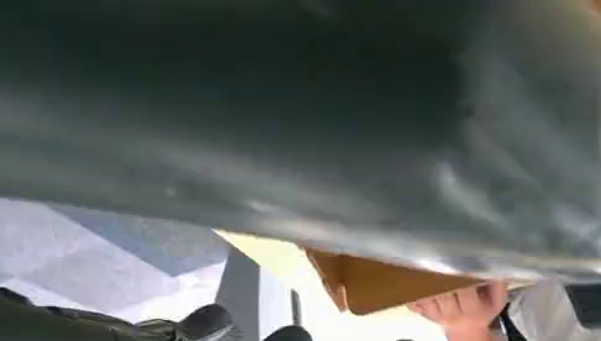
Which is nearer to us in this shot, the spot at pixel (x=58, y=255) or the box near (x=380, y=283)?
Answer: The box near (x=380, y=283)
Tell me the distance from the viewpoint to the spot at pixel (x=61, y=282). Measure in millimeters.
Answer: 2363 mm
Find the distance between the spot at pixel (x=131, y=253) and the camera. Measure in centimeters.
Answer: 218.8 cm
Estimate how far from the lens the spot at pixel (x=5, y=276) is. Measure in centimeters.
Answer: 226.0 cm
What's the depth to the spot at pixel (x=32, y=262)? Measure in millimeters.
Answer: 2193 mm
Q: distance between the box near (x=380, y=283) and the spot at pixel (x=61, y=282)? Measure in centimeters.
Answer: 235.6 cm
